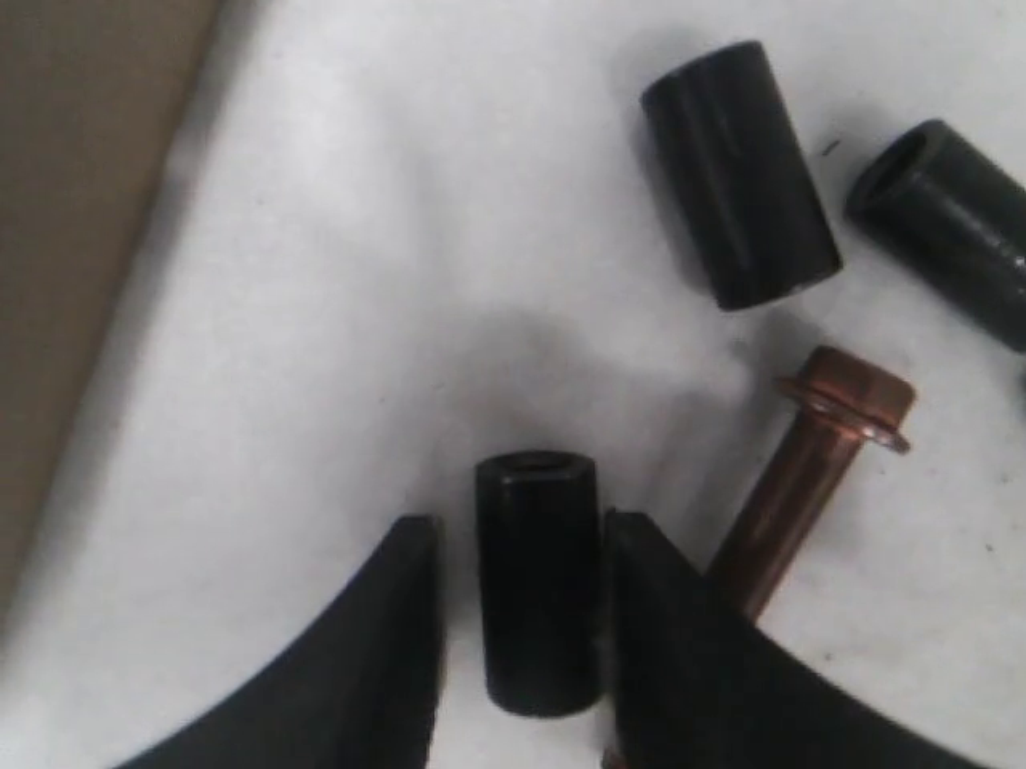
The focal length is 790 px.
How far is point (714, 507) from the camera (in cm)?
12.9
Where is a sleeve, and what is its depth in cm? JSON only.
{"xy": [536, 611], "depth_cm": 11.0}
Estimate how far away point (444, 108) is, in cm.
12.2
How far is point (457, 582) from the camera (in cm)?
12.7
